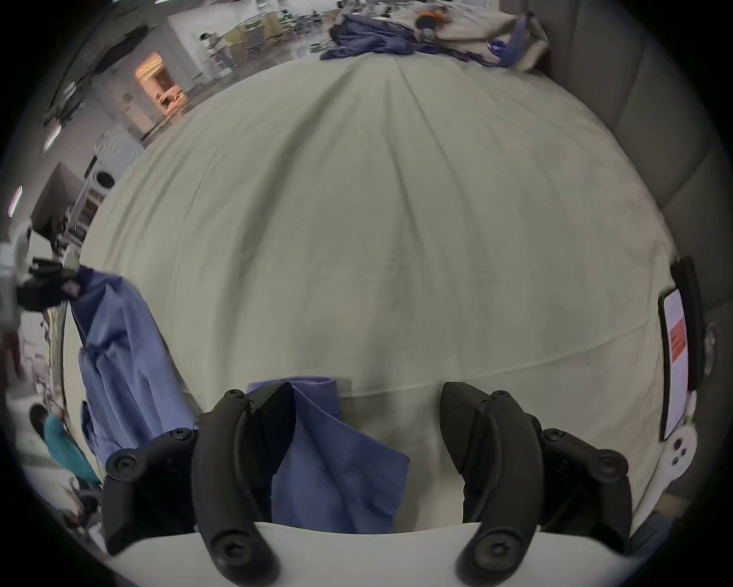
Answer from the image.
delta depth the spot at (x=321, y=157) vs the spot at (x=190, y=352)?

1.1 in.

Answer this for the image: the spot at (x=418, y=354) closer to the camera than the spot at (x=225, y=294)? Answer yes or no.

Yes.

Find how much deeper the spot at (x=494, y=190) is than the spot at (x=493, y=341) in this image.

0.9 in.

